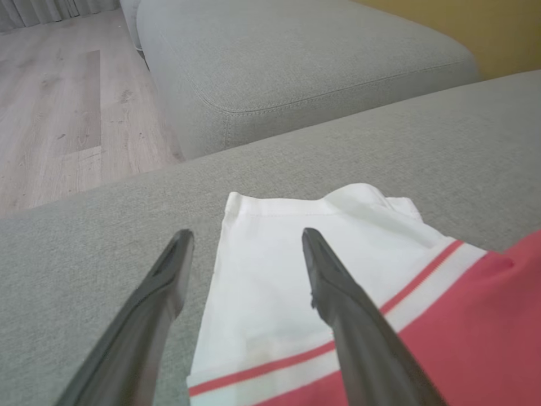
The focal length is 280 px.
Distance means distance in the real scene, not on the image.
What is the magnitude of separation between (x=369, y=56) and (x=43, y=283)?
53.8cm

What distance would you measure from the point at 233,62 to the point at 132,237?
1.294ft

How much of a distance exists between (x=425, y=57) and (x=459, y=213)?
431mm

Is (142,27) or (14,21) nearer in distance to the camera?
(142,27)

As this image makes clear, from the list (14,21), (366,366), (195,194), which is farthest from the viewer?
(14,21)

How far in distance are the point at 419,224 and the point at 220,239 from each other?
127mm

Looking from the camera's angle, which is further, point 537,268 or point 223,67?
point 223,67

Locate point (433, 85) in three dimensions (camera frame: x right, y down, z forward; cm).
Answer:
(28.0, -20.3, 50.0)

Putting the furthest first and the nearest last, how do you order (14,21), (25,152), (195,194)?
(14,21) → (25,152) → (195,194)

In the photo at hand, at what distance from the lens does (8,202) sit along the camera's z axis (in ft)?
2.409

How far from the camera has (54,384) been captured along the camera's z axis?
118 mm

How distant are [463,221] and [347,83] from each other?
1.076ft

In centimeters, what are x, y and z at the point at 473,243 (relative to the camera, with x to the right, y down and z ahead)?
(12.3, 2.5, 17.4)

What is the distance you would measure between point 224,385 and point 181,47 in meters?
0.649

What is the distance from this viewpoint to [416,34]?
56.3 centimetres

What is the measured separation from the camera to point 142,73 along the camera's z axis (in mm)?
1363

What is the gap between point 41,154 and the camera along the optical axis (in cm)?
89.4

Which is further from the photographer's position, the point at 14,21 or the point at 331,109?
the point at 14,21

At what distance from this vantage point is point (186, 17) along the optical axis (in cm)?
69.5

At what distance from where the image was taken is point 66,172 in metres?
0.829

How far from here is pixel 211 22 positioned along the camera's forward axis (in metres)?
0.632

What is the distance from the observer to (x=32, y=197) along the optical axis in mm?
747

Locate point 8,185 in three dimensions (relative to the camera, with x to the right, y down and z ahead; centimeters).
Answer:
(-83.0, -5.7, 78.2)
